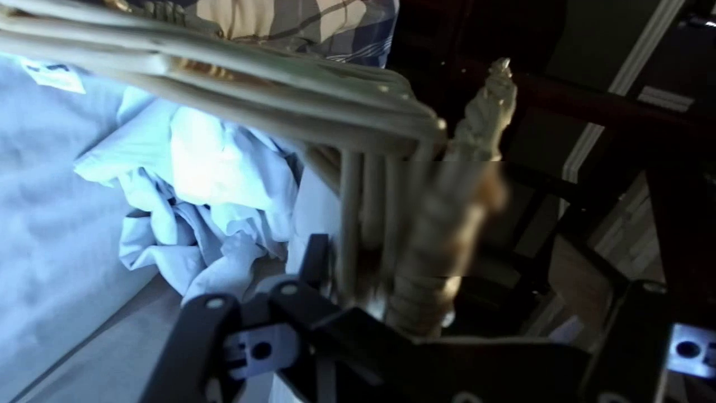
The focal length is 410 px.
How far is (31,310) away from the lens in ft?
1.244

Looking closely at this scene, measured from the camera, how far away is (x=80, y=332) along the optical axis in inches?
17.69

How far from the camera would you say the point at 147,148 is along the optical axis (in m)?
0.380

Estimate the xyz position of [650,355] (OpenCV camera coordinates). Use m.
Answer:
(0.058, 0.031, 0.083)

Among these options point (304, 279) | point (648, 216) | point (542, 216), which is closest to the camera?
point (304, 279)

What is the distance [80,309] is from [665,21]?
2.292 metres

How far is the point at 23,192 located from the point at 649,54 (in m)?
2.328

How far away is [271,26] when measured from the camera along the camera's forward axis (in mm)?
594

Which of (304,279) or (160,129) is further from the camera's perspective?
(160,129)

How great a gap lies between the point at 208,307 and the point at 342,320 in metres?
0.036

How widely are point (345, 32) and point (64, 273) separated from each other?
25.92 inches

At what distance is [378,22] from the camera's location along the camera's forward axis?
927 millimetres

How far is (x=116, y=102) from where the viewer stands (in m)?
0.379

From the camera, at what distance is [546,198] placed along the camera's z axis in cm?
128.1

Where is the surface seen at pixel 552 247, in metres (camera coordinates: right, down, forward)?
(0.606, 0.141, 1.304)

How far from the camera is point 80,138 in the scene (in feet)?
1.177

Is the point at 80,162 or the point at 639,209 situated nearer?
the point at 80,162
